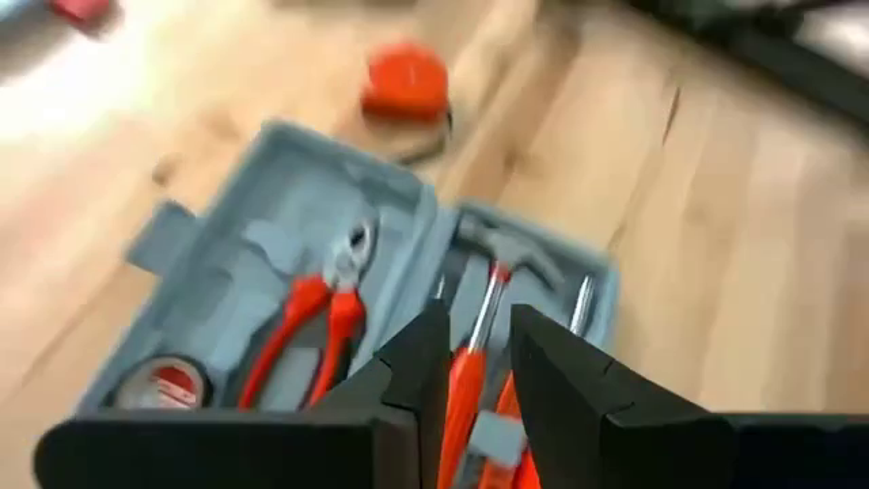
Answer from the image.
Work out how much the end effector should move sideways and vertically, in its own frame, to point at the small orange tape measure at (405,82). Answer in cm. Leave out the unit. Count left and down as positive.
[+3.5, -6.0]

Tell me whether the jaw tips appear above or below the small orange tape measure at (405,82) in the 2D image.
below

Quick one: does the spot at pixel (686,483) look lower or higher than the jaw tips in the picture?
lower

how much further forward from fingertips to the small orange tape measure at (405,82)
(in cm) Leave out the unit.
24.7

